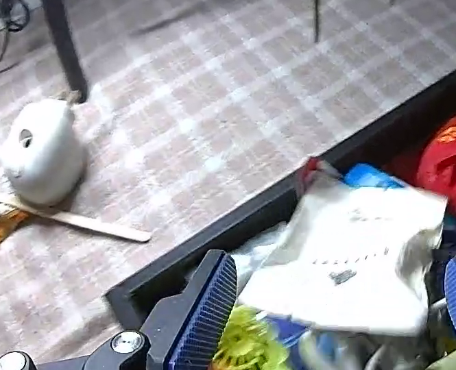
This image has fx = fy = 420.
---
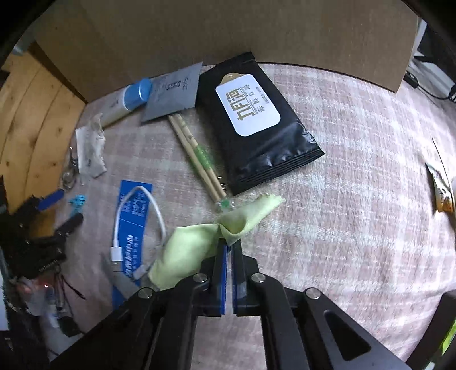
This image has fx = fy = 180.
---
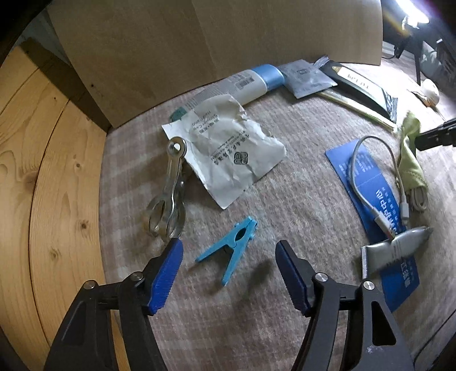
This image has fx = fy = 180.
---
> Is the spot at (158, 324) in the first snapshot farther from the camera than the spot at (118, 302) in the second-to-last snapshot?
no
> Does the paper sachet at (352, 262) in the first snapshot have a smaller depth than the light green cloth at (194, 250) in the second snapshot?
no
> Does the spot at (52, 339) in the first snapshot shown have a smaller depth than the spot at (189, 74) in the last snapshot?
no
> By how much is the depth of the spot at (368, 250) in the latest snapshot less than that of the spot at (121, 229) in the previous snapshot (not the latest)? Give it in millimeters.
72
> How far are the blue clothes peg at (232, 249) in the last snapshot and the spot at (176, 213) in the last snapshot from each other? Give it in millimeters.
54
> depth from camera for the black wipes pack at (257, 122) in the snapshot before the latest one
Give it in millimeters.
138
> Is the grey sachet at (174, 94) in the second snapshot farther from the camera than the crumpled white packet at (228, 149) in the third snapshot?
yes
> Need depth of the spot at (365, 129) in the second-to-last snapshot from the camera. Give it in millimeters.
121
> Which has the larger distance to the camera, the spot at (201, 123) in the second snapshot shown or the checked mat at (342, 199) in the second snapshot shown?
spot at (201, 123) in the second snapshot shown
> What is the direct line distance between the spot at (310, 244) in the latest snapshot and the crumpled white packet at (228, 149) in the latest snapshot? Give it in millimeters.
102
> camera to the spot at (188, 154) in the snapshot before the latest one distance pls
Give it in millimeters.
159
